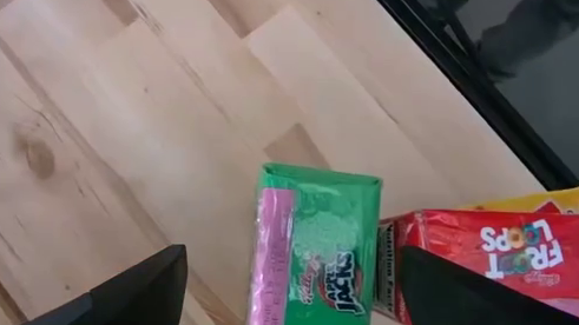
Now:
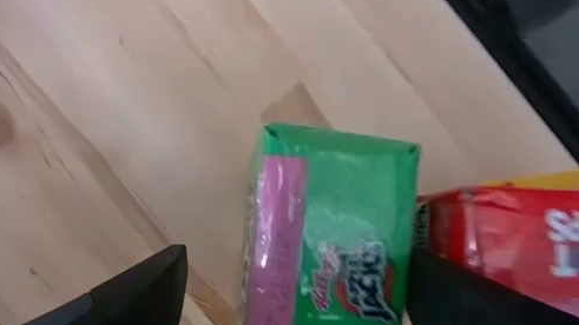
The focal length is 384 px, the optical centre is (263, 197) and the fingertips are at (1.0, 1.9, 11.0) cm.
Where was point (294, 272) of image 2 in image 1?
[285, 274]
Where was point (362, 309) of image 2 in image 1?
[337, 302]
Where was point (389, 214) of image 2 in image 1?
[358, 231]
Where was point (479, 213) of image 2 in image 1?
[429, 230]
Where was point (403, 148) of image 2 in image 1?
[369, 182]
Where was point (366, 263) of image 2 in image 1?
[339, 267]
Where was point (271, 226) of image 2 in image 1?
[268, 240]
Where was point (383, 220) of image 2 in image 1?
[353, 236]
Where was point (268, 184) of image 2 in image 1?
[266, 209]
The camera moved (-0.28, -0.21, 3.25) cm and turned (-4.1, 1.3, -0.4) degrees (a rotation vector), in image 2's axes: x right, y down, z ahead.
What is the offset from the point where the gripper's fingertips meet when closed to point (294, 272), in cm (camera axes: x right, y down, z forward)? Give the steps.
Match in image 1: (285, 274)
Lens distortion: small
With the camera's turn undone = (285, 274) rotated by (4.1, -1.3, 0.4) degrees = (276, 246)
Disparity in y = 246 - 272 = -26 px
Pixels from centre = 246 - 197 = 49 px
Depth = (focal length × move down - pixels from centre × move ahead) / disparity = (384 × (-0.21) - 49 × 3.25) / (-26) = (-80.64 - 159.25) / (-26) = -239.89 / (-26) = 9.2 cm
Right of the camera = (x - centre x) × depth / focal length = (294 - 263) × 9.2 / 384 = 0.7 cm
Down from the camera = (y - centre y) × depth / focal length = (272 - 197) × 9.2 / 384 = 1.8 cm
From the fingertips = (right, down, depth) - fingertips = (0.7, 1.8, 9.2) - (1.0, 1.9, 11.0) = (-0.3, -0.1, -1.8) cm
Between the fingers? yes
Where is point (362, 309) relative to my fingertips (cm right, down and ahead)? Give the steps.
Match in image 1: (337, 302)
Lens distortion: small
With the camera's turn undone = (337, 302) rotated by (4.1, -1.3, 0.4) degrees = (326, 273)
Disparity in x = 326 - 362 = -36 px
Pixels from centre = 326 - 263 = 63 px
Depth = (focal length × move right - pixels from centre × move ahead) / disparity = (384 × (-0.28) - 63 × 3.25) / (-36) = (-107.52 - 204.75) / (-36) = -312.27 / (-36) = 8.7 cm
Right of the camera = (x - centre x) × depth / focal length = (362 - 263) × 8.7 / 384 = 2.2 cm
Down from the camera = (y - centre y) × depth / focal length = (309 - 197) × 8.7 / 384 = 2.5 cm
From the fingertips = (right, down, depth) - fingertips = (2.2, 2.5, 8.7) - (1.0, 1.9, 11.0) = (1.2, 0.6, -2.3) cm
Between the fingers? yes
